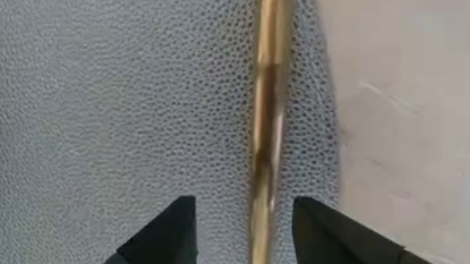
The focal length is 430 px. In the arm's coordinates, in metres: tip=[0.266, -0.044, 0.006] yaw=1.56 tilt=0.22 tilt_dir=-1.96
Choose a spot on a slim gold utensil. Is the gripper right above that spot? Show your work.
Slim gold utensil: pixel (267, 103)
Going straight down, the gripper lands at: (256, 195)
Gap right in the image ≈ 0.003 m
Gap up in the image ≈ 0.027 m
Image right, in the arm's axes = (cos(yaw), sin(yaw)) = (cos(1.56), sin(1.56)) = (0.011, 1.000)
Image up, in the arm's axes = (-sin(yaw), cos(yaw)) = (-1.000, 0.011)
Move = gap right · image right + gap up · image up = 0.003 · (0.011, 1.000) + 0.027 · (-1.000, 0.011) = (-0.027, 0.003) m
Goal = tip + move = (0.266, -0.044) + (-0.027, 0.003) = (0.239, -0.041) m
Distance to move = √((-0.027)² + 0.003²) = 0.027 m
Lined up (within 0.02 m)? 0.027 ≥ 0.02, so no
